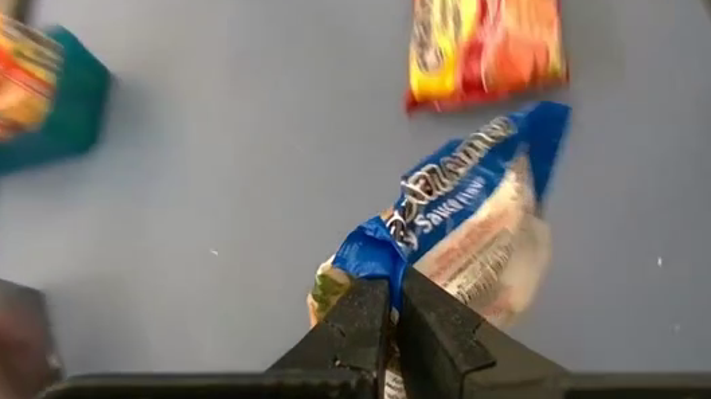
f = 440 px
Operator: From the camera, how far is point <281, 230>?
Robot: Around 350 millimetres.
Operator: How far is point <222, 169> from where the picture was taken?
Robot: About 391 millimetres.
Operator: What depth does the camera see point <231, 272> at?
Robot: I'd estimate 353 millimetres.
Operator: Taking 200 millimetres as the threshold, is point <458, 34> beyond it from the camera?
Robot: yes
